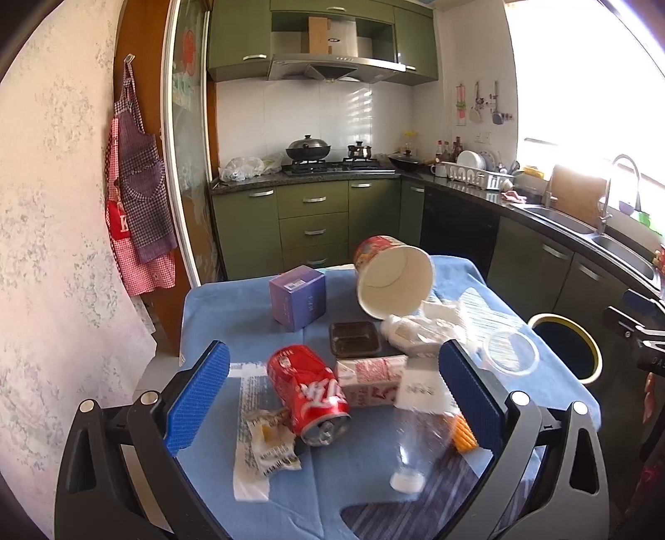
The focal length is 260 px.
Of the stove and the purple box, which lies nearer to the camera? the purple box
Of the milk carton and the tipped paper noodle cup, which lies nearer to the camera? the milk carton
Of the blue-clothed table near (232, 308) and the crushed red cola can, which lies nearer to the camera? the crushed red cola can
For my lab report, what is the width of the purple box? about 9.2 cm
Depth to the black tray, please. about 39.1 cm
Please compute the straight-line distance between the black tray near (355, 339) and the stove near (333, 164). about 162.8 cm
